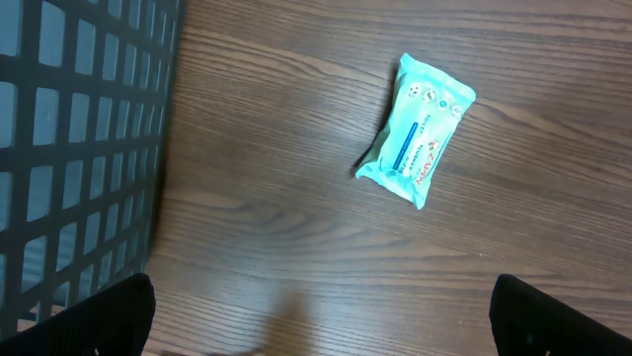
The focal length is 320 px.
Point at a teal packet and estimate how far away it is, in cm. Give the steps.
Pixel: (433, 99)
Endpoints: (385, 187), (441, 71)
Apparent span = sqrt((441 - 385)**2 + (187 - 71)**2) = 129 px
Actual span ~ 12.4 cm
Distance = focal length * actual span / apparent span = 320 * 12.4 / 129 = 30.8 cm
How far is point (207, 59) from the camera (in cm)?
32.4
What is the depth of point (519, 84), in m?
0.329
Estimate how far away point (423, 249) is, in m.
0.356
